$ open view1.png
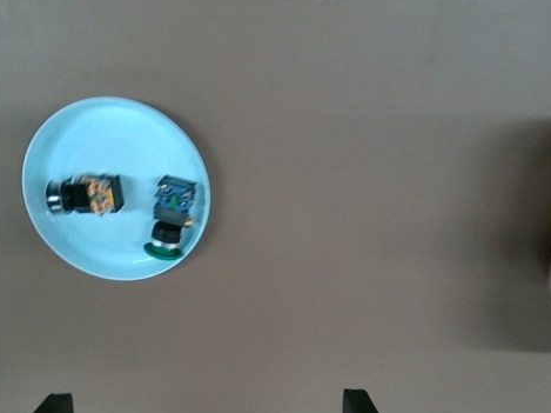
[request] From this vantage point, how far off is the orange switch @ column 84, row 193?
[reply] 42.3 cm
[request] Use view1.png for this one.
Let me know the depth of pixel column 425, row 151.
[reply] 44.9 cm
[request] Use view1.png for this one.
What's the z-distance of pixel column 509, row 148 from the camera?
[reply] 45.0 cm
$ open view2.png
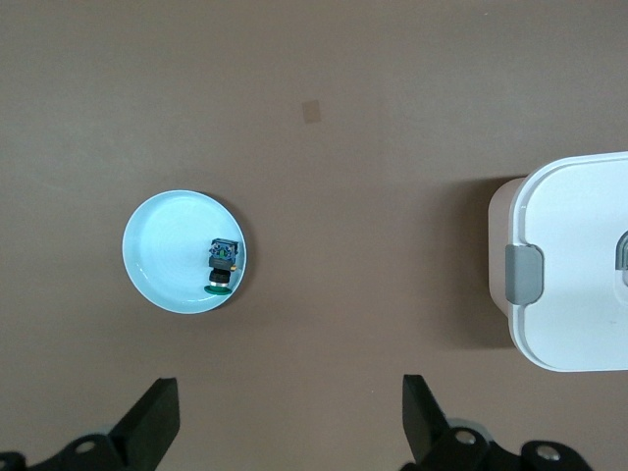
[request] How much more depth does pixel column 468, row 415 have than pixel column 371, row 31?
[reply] 7.9 cm
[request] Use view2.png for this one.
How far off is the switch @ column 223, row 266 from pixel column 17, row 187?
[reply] 34.4 cm
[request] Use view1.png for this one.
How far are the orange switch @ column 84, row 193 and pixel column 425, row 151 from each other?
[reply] 32.9 cm
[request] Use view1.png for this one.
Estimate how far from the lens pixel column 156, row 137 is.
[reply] 43.5 cm
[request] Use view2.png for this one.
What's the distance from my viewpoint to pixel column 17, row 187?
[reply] 57.2 cm
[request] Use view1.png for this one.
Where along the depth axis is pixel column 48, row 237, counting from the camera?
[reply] 45.1 cm
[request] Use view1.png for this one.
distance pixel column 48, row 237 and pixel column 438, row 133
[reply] 39.9 cm
